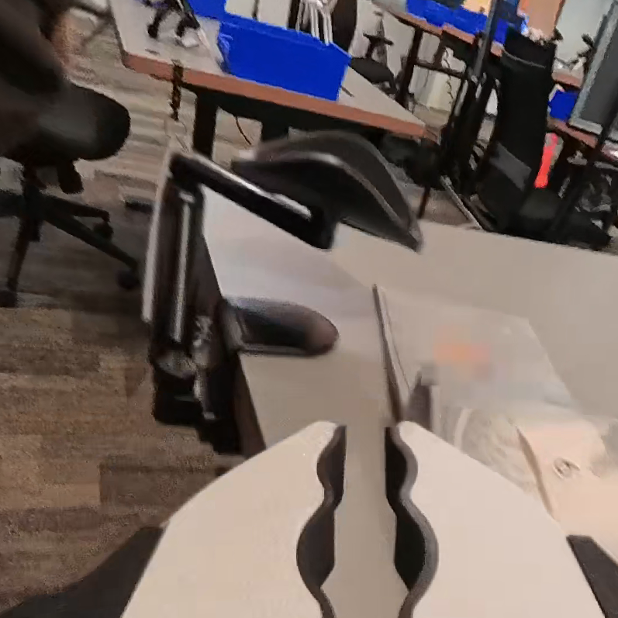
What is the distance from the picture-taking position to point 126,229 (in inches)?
105.10

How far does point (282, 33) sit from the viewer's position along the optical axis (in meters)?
1.726

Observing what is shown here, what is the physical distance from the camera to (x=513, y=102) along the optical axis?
2.567 metres

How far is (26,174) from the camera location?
6.972ft

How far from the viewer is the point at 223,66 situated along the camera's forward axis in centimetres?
176.9

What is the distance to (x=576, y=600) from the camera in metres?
0.074

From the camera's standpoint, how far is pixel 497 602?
0.074m

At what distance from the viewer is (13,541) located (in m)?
1.196

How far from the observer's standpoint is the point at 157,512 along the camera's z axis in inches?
52.59
